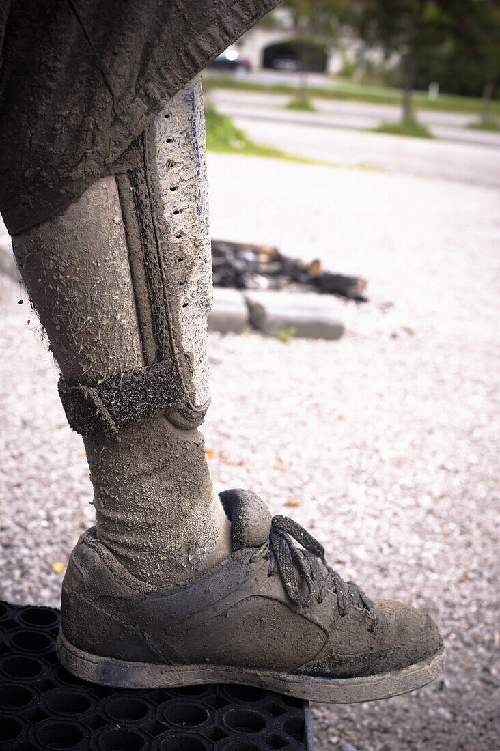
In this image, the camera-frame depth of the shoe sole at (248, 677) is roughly 89.5 cm.
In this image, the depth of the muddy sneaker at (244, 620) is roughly 87.4 cm.
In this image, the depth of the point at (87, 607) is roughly 87.5 cm.
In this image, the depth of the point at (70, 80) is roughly 71.3 cm.
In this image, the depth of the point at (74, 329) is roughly 79.6 cm.
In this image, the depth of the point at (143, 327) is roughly 81.2 cm.
